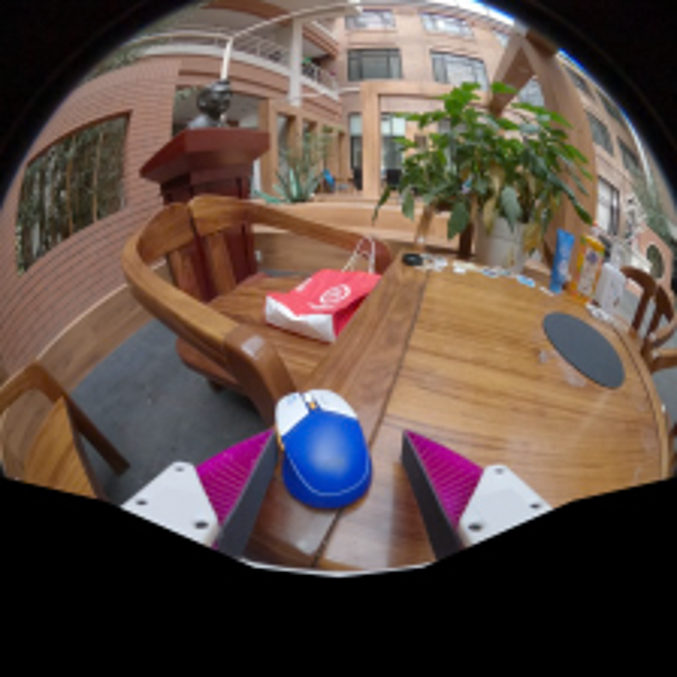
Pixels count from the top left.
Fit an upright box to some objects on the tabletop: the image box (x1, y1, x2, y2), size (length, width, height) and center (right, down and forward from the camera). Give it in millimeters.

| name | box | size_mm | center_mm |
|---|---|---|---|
| blue computer mouse | [275, 390, 372, 508] | [92, 59, 43] | [-13, 79, 179] |

